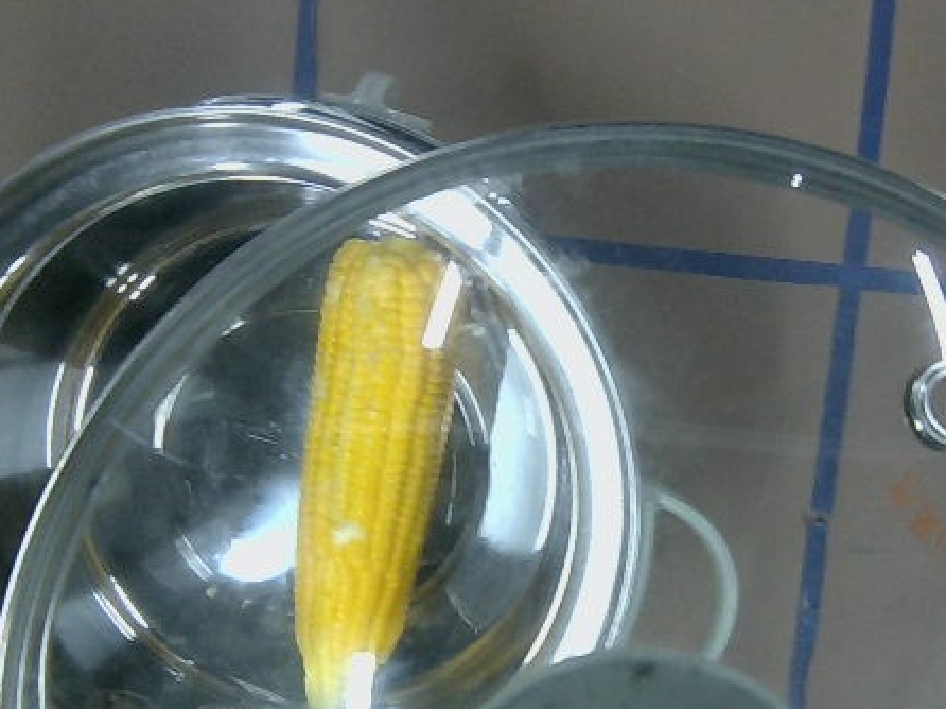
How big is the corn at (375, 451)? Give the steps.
Actual size: about 14.4 cm
Edge pixels: (354, 650), (398, 239)
Size in pixels = sqrt((398 - 354)^2 + (650 - 239)^2) = 413 px
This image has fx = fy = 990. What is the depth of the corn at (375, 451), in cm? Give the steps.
Distance = focal length * actual size / size in pixels = 990 * 14.4 / 413 = 34.5 cm
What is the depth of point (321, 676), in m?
0.35
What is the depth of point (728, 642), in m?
0.44
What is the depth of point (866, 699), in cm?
44.2
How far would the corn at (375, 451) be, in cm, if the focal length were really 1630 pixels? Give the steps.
Distance = focal length * actual size / size in pixels = 1630 * 14.4 / 413 = 56.8 cm
